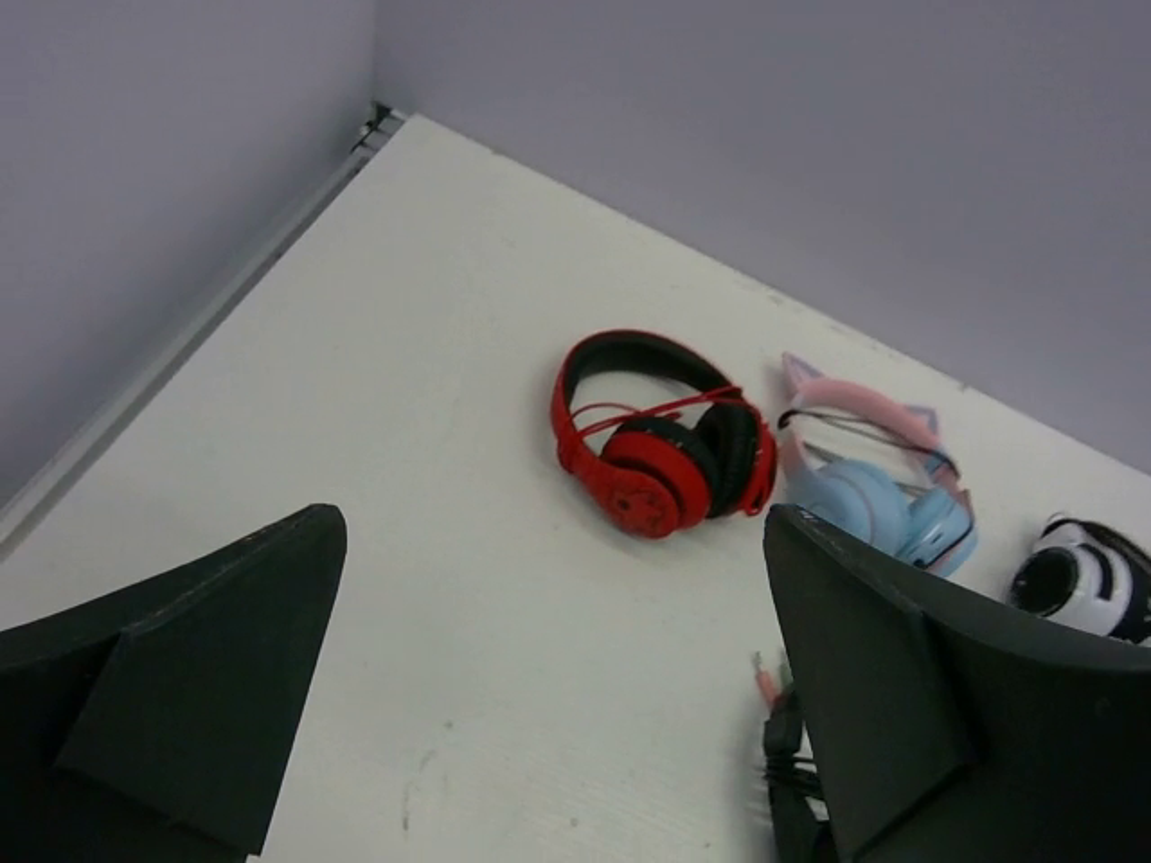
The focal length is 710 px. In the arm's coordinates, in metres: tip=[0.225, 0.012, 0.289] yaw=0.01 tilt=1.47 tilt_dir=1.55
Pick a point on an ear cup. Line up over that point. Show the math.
Ear cup: at (729, 427)
Spot straight below the gripper: (409, 757)
Error right in the picture ~ 0.190 m
Error up in the picture ~ 0.216 m
Picture right, in the arm's axes = (cos(yaw), sin(yaw)) = (cos(0.01), sin(0.01)) = (1.000, 0.010)
Picture up, in the arm's axes = (-sin(yaw), cos(yaw)) = (-0.010, 1.000)
Move = error right * picture right + error up * picture up = 0.190 * (1.000, 0.010) + 0.216 * (-0.010, 1.000) = (0.188, 0.218) m
Target = tip + move = (0.225, 0.012) + (0.188, 0.218) = (0.413, 0.230) m
Distance to move = sqrt(0.188**2 + 0.218**2) = 0.288 m
Already lined up (within 0.02 m)? 0.288 >= 0.02, so no
